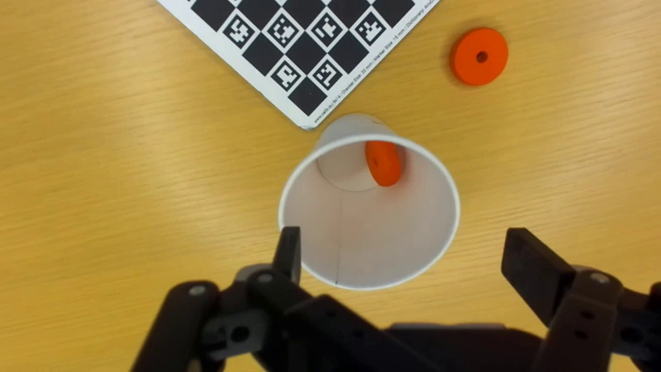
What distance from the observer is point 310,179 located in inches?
10.26

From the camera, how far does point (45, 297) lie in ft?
1.136

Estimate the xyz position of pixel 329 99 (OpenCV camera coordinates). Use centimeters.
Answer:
(-0.2, -6.2, 26.6)

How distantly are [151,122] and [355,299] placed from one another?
22.7 cm

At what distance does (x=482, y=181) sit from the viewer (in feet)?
0.983

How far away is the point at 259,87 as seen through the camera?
26.0cm

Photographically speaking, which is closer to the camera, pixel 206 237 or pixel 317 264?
pixel 317 264

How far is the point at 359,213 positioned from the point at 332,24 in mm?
128

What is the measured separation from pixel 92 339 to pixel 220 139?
25.0 cm

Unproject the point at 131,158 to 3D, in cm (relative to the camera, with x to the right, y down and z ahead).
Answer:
(-15.4, -2.3, 29.2)

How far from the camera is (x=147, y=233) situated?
31.8cm

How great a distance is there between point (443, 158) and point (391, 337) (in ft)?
0.749

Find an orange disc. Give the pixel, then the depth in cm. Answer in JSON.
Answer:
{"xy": [382, 165], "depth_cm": 26.1}

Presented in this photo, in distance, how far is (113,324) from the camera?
360 millimetres

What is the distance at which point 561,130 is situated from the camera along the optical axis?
0.283 metres

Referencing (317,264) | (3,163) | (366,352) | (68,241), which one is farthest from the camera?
(68,241)

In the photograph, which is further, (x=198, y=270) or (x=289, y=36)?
(x=198, y=270)

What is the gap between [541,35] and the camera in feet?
0.839
